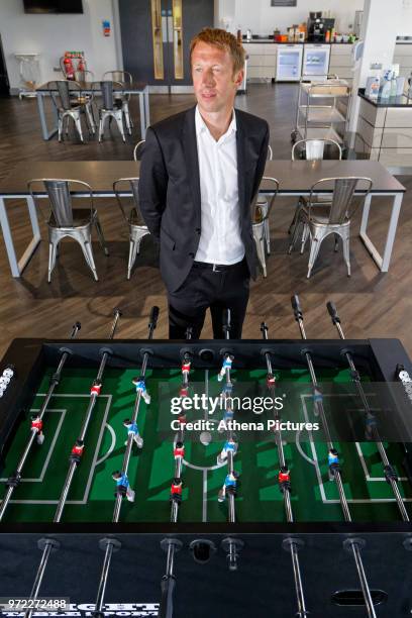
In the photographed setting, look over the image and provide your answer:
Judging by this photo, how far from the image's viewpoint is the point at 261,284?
414 cm

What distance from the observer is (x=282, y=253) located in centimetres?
462

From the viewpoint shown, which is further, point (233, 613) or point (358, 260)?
point (358, 260)

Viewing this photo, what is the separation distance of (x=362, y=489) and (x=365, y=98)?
5.90 meters

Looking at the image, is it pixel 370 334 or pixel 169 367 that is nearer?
pixel 169 367

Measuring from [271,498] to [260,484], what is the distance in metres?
0.05

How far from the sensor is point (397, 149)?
625 centimetres

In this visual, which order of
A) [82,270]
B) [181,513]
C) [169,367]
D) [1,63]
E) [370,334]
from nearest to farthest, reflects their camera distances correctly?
[181,513] < [169,367] < [370,334] < [82,270] < [1,63]

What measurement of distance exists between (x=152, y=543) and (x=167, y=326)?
236cm

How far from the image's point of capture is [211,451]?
1.65 meters

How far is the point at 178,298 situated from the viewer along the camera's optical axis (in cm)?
231

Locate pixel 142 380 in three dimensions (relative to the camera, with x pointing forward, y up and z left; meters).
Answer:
(1.79, -0.24, 0.22)

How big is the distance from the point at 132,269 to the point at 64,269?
1.92ft

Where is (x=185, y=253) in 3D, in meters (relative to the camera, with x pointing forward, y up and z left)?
(2.15, 0.23, 0.09)

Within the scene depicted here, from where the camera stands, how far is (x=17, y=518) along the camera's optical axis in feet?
4.75

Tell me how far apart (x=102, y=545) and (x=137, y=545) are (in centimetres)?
9

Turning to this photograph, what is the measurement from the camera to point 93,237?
16.3 ft

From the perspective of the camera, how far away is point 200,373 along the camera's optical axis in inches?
75.9

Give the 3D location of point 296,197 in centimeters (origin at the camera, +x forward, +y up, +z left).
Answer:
(587, 126, -102)

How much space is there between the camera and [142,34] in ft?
36.5

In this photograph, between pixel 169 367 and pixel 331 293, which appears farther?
pixel 331 293

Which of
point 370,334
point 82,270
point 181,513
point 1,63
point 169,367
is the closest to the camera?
point 181,513

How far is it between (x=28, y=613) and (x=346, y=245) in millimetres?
3564
